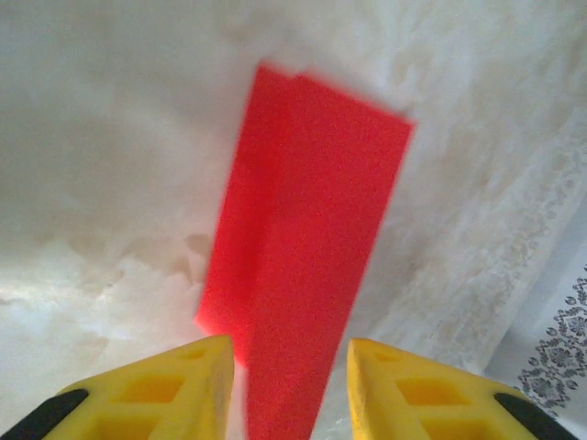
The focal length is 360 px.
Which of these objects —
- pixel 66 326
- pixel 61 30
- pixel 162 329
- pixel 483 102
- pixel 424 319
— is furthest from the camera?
pixel 424 319

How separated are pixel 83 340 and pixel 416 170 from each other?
178 mm

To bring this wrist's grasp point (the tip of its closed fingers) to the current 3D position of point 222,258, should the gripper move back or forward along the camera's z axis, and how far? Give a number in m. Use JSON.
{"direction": "forward", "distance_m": 0.045}

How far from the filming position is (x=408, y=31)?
15.5 cm

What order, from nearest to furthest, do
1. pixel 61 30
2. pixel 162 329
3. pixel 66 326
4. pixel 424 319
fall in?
1. pixel 61 30
2. pixel 66 326
3. pixel 162 329
4. pixel 424 319

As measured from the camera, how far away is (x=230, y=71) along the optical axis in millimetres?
112

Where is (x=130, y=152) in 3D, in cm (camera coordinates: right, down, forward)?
(-4.5, -2.0, 10.3)

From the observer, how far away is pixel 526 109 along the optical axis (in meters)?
0.268

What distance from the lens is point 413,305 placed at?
28.1 centimetres

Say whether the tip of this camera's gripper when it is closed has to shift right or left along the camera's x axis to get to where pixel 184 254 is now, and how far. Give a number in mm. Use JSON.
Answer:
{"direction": "left", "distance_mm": 37}

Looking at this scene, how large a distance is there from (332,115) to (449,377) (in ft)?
0.337

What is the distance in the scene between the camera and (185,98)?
0.107m

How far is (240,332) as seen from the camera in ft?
0.488

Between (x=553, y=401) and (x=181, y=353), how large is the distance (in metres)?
0.721

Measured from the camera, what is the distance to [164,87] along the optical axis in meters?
0.102

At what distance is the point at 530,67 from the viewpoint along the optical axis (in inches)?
9.55

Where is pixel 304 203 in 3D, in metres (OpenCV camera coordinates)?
(0.007, -0.008, 0.146)

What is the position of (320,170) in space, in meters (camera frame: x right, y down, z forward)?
(0.013, -0.021, 0.146)

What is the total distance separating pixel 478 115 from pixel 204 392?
230 millimetres

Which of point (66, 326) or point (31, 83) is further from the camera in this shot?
point (66, 326)

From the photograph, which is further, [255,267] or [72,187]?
[255,267]

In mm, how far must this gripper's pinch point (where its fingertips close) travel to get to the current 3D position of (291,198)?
63

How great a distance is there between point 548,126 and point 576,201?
0.276 metres

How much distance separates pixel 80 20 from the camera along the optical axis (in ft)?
0.275

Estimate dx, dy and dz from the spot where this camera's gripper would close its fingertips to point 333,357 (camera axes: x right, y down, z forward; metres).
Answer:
(0.027, 0.046, 0.121)

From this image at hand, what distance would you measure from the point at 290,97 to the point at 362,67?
0.041m

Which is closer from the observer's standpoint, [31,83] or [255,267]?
[31,83]
